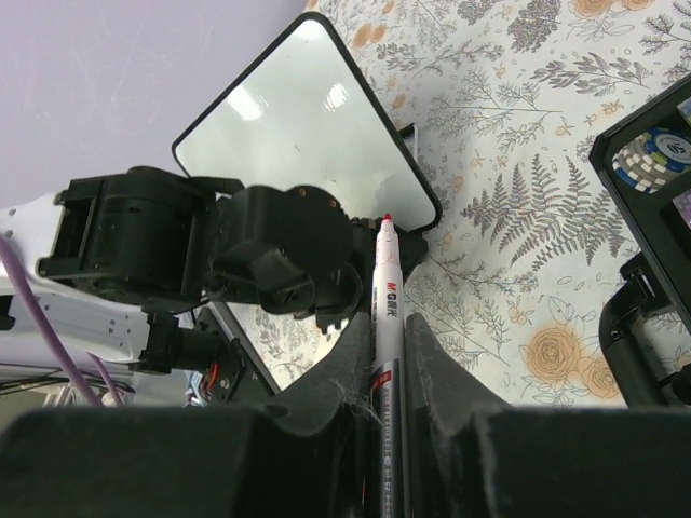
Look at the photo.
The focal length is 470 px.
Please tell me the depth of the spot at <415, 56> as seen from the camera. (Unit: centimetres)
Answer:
That's 56.7 cm.
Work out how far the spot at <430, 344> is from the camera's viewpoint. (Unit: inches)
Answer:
Roughly 4.3 in from the viewpoint.
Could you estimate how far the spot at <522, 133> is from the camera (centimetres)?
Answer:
I'd estimate 41.3 cm.
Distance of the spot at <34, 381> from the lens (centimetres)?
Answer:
It's 94.8 cm away.
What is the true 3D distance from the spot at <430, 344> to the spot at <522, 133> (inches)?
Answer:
About 14.2 in, straight-line.
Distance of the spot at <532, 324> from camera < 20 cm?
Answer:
no
